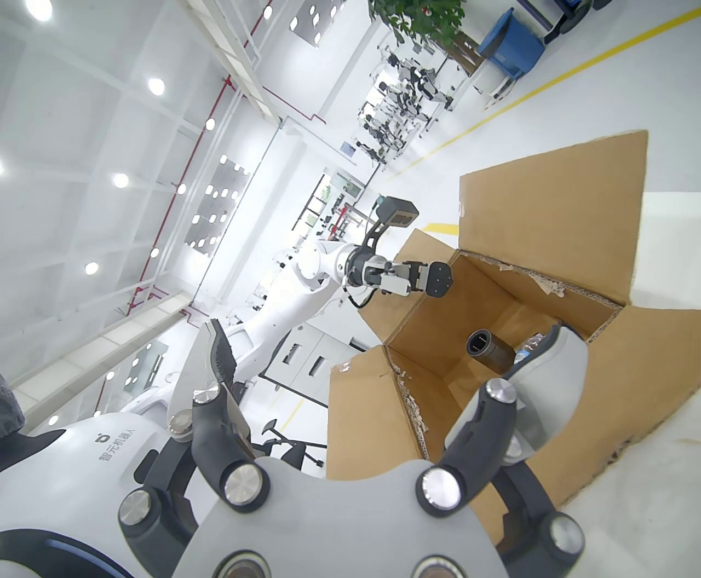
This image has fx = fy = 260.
**Which sits in front relative to the camera, the cylinder at (487, 348) or the spot at pixel (112, 298)?**
cylinder at (487, 348)

**Please report the distance between the lens and the spot at pixel (634, 256). Report lengths in centimetres. Digits only.**
17.7

**Tell me the distance from the viewpoint to the spot at pixel (558, 273). Report lengths in centimetres. Digits only.**
25.6

**depth of the box at (553, 197)
Report lengths in centimetres. Digits only.**
23.9

